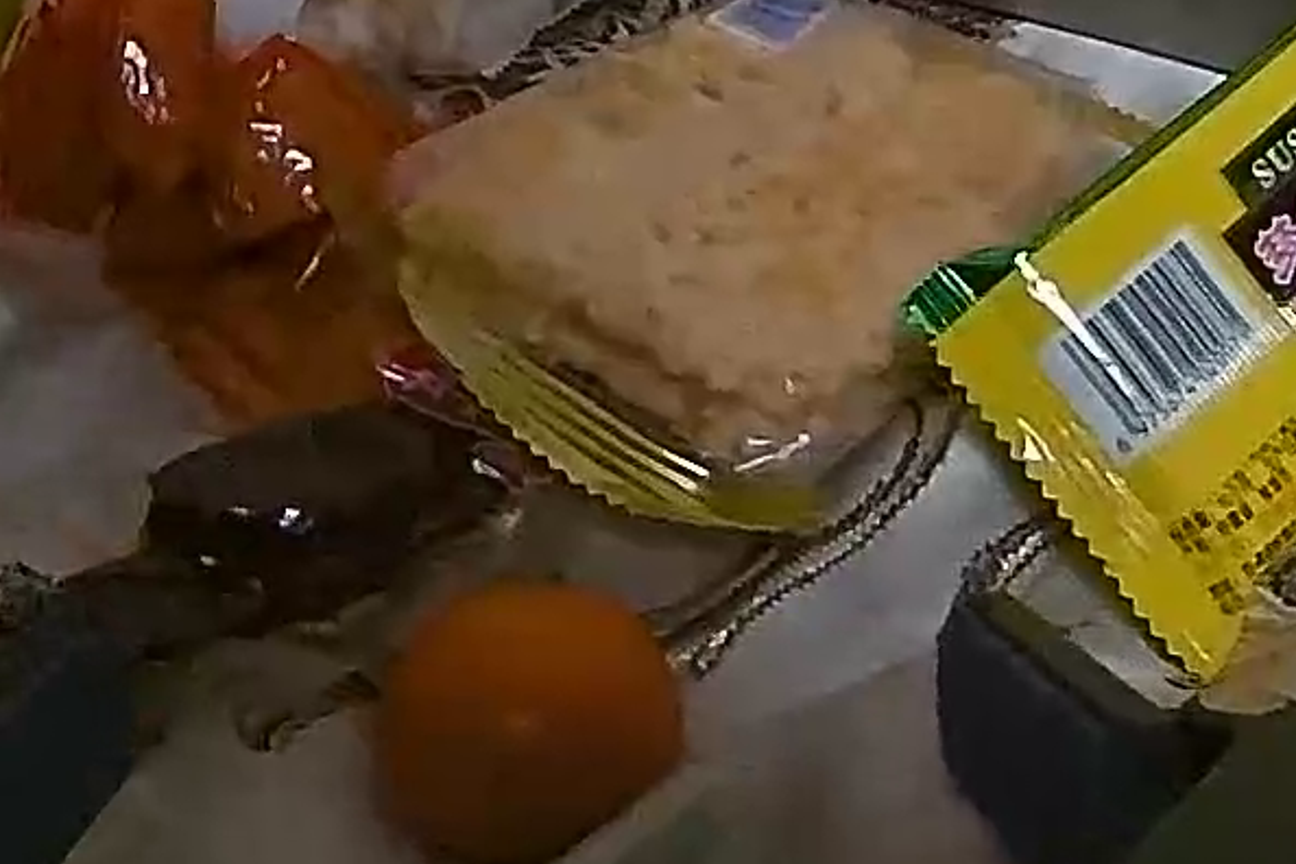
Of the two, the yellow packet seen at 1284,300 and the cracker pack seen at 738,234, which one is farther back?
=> the cracker pack
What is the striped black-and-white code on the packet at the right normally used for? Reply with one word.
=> Scanning
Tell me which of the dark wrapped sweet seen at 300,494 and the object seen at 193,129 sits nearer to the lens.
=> the dark wrapped sweet
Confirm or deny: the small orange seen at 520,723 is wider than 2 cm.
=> yes
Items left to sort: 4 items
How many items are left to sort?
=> There are 4 items left to sort.
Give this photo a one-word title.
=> Snacks
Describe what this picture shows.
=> A close-up shows a round orange fruit among several wrapped items, including a clear packet with a pale, flat food inside and a yellow packet, with dark gripper fingers at the lower edges.
